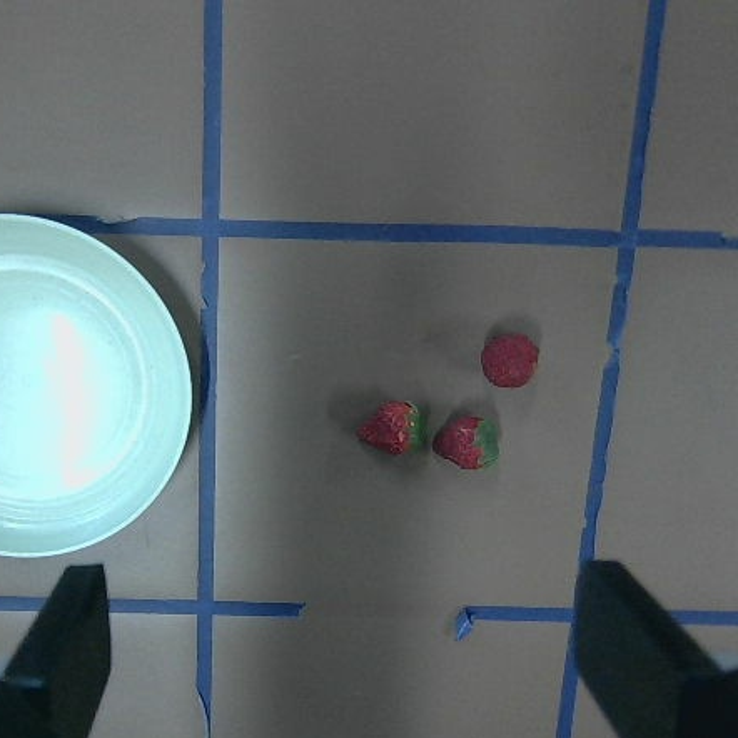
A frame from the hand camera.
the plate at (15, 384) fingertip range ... 34.0 cm
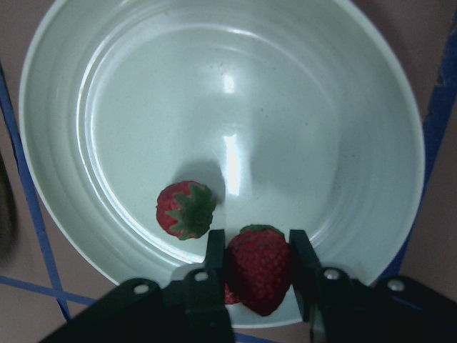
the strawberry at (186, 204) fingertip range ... 4.2 cm
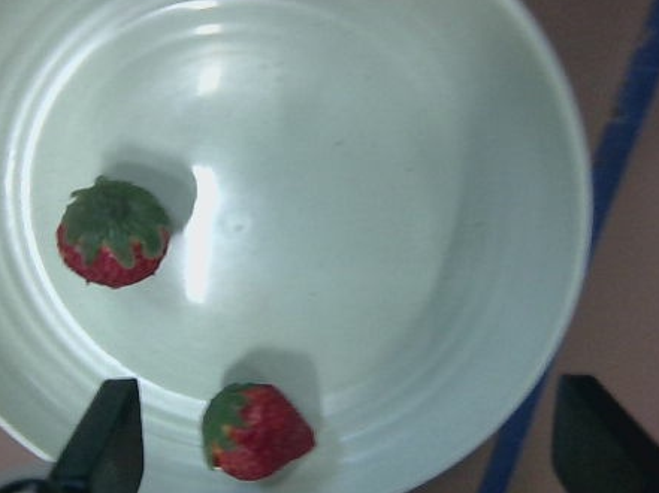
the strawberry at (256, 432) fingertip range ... 7.8 cm
